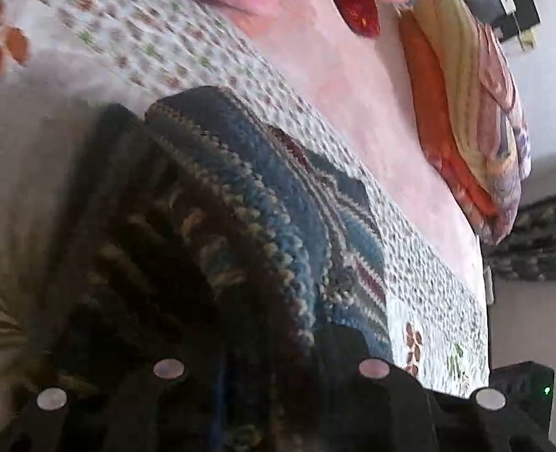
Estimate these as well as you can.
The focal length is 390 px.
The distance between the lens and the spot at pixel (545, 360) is 200.7 centimetres.
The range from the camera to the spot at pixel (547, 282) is 219.7 centimetres.
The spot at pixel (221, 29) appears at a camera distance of 34.5 centimetres.
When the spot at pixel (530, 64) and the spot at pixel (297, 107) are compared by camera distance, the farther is the spot at pixel (530, 64).
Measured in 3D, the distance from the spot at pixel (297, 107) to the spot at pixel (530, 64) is 202.7 centimetres.
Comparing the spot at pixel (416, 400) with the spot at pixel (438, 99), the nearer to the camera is the spot at pixel (416, 400).
